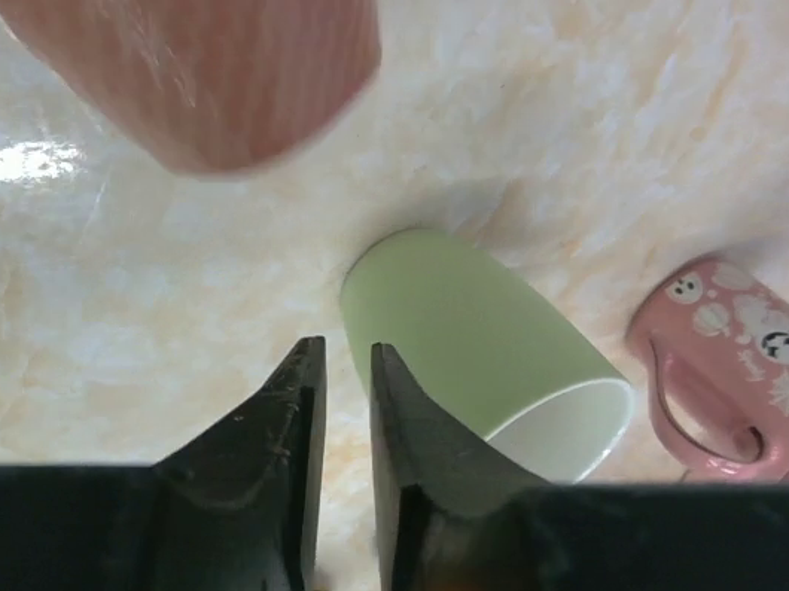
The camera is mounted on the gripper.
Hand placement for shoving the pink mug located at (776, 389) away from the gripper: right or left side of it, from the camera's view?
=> left
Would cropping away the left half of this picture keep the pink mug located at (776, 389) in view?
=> yes
